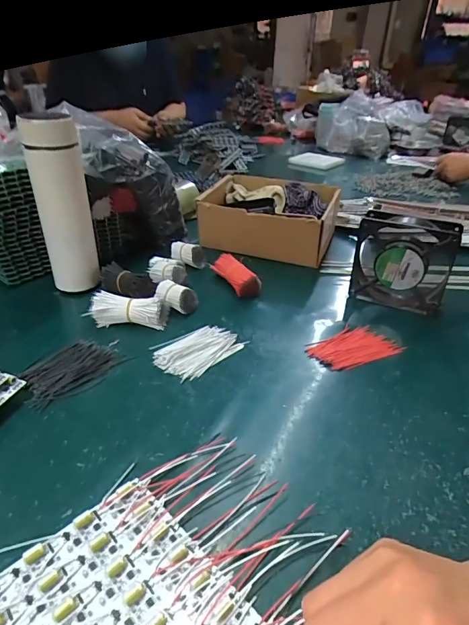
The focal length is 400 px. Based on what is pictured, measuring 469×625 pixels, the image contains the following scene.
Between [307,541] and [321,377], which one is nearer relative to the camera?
[307,541]

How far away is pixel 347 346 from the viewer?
0.473m

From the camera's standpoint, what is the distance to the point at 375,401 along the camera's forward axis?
1.308 feet

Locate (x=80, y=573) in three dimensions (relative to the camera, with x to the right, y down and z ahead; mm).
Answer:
(-102, 174, 265)

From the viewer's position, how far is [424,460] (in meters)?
0.345

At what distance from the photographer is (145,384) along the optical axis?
420 mm

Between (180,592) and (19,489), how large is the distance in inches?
6.10

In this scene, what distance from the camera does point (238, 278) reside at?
22.47 inches

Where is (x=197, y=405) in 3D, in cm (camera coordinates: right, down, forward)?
(-3.7, 9.3, 39.8)

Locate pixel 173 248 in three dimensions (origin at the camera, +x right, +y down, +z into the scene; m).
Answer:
(-0.102, -0.107, 0.661)

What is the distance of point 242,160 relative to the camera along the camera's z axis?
1.247m

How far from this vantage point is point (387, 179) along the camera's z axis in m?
1.103

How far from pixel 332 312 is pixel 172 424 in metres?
0.277

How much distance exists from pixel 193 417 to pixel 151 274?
0.265m

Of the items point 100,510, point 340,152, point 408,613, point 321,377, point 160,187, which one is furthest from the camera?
point 340,152

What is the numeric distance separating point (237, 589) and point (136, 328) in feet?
1.053

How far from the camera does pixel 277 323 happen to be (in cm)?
51.7

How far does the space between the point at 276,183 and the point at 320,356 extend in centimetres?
41.5

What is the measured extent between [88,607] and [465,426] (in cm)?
34.2

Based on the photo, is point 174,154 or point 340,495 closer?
point 340,495

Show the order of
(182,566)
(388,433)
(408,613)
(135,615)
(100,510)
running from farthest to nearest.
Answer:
(388,433) > (100,510) > (182,566) > (135,615) > (408,613)

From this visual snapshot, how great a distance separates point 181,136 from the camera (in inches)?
51.69

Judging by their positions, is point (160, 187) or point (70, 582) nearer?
point (70, 582)
